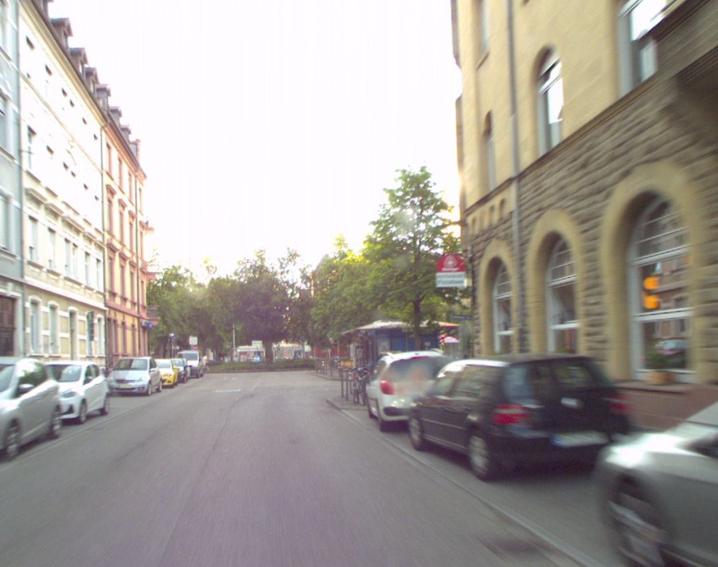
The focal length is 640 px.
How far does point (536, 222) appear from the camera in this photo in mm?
15047

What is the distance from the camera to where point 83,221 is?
31.6 meters

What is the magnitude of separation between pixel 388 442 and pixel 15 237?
1756cm

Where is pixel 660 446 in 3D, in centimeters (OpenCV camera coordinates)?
(186, 105, 433)

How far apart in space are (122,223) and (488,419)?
128 ft

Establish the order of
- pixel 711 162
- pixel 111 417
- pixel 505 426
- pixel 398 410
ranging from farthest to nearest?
pixel 111 417 > pixel 398 410 > pixel 711 162 > pixel 505 426

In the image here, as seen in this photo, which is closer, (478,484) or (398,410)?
(478,484)

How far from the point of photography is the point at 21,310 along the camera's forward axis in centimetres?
2189

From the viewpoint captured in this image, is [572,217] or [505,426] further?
[572,217]

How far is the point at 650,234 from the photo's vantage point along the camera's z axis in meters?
11.7

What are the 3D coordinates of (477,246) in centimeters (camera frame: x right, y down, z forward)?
(307, -95, 1880)

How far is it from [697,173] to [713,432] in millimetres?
6987

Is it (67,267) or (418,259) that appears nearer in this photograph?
(67,267)

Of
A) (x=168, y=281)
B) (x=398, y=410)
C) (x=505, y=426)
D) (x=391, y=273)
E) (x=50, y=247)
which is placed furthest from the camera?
(x=168, y=281)

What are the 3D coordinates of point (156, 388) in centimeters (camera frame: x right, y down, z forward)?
(-879, 442, 2586)

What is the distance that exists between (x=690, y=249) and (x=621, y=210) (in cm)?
194

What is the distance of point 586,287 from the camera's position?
12860 mm

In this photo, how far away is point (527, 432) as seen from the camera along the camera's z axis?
681 centimetres

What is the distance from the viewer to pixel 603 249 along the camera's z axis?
40.3 ft

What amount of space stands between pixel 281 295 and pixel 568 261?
4644 centimetres

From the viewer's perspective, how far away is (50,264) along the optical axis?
2648cm

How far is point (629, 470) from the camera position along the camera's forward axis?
4.54 m

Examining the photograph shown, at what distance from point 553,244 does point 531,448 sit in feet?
27.1
